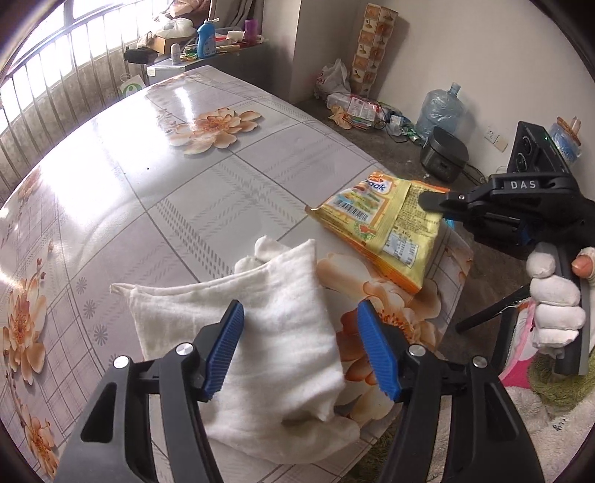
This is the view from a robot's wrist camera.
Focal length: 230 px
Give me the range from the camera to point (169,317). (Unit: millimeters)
Roughly 112 millimeters.
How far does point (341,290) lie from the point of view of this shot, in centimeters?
About 14.5 centimeters from the camera.
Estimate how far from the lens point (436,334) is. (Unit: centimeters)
I'd estimate 13.5 centimeters.
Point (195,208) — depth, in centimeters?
The depth is 16.7 centimeters.
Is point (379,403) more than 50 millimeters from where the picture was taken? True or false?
true
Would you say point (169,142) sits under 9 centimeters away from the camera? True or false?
false
